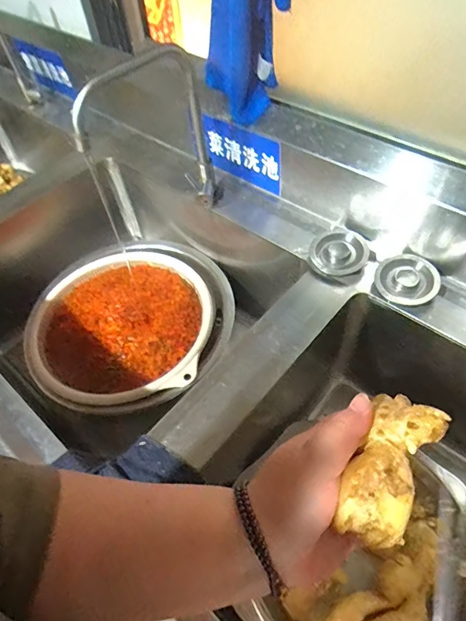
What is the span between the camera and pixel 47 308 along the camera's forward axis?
79.5 cm

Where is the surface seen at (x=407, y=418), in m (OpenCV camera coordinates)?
(0.103, 0.064, 0.250)

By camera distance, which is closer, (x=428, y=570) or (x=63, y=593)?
(x=63, y=593)

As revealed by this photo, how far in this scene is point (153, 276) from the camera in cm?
83.0

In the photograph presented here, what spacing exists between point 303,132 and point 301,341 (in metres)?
0.312

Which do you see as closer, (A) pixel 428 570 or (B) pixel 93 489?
(B) pixel 93 489

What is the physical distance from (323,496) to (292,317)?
13.50 inches

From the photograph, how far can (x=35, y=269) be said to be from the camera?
87.9cm

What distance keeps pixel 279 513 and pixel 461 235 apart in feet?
1.589

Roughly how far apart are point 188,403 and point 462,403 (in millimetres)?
420

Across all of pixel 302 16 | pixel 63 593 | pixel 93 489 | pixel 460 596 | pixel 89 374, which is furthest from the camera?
pixel 89 374

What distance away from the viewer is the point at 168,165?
2.687 feet

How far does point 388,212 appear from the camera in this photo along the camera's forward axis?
2.002 feet

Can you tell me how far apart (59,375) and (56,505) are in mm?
506

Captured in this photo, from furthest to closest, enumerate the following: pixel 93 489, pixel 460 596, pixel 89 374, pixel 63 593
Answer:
pixel 89 374
pixel 460 596
pixel 93 489
pixel 63 593

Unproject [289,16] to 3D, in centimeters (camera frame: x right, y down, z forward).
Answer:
(8.0, -41.4, 58.6)

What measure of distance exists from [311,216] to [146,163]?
0.393 m

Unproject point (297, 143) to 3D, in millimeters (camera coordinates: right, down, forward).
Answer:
(97, -251, 628)

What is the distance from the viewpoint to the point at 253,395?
1.664 ft

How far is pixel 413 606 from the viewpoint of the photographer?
20.78 inches

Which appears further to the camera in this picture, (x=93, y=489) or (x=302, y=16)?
(x=302, y=16)

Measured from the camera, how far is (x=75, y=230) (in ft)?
2.883

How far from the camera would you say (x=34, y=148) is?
1243 mm
